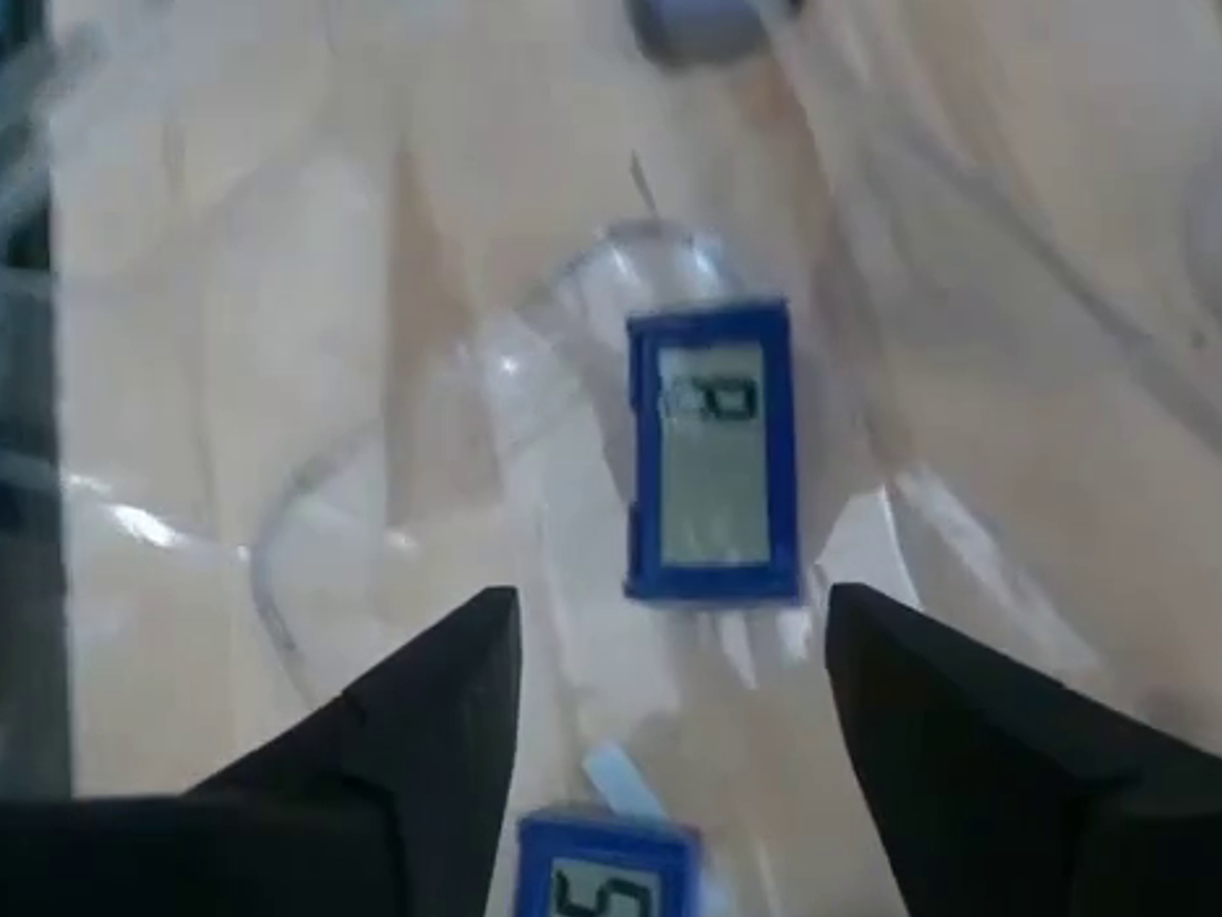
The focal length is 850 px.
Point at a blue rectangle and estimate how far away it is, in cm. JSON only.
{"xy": [753, 322], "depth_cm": 17.6}
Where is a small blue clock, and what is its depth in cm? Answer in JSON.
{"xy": [607, 866], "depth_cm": 15.9}
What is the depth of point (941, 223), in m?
0.187
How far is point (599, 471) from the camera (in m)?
0.196
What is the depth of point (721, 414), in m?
0.174
